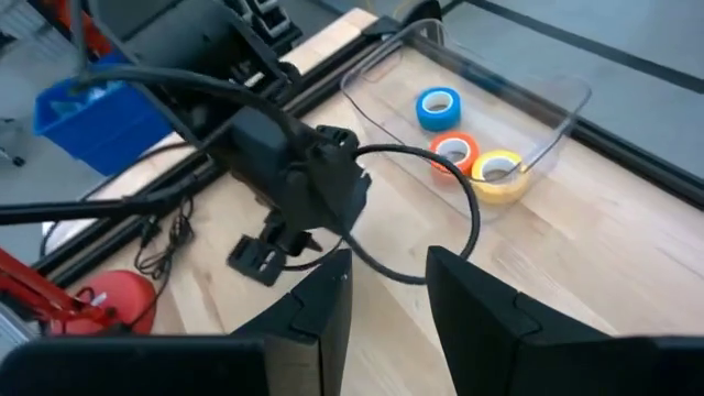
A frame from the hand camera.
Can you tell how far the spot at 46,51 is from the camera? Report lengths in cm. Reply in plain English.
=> Looking through the camera, the spot at 46,51 is about 210.0 cm away.
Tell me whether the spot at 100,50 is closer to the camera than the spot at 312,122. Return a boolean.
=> false
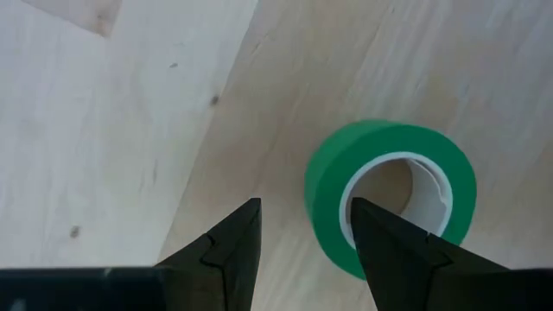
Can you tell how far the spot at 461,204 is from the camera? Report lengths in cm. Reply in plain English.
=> Looking through the camera, the spot at 461,204 is about 10.5 cm away.
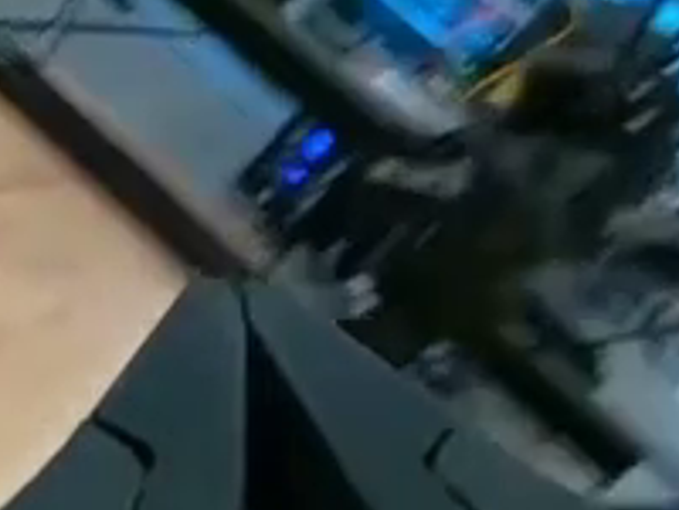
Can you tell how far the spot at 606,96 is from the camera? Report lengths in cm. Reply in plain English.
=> Looking through the camera, the spot at 606,96 is about 61.8 cm away.
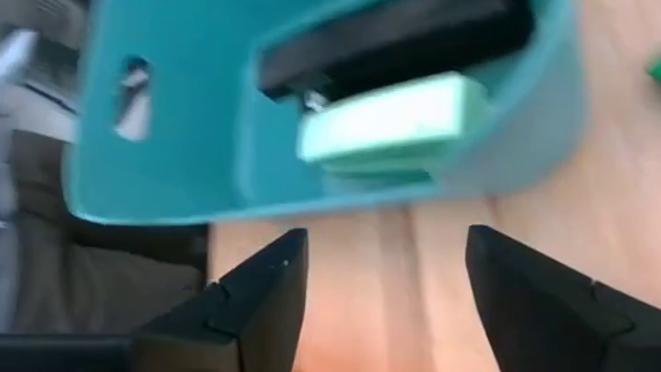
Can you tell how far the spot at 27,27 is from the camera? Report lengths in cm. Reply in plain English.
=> Looking through the camera, the spot at 27,27 is about 147.8 cm away.
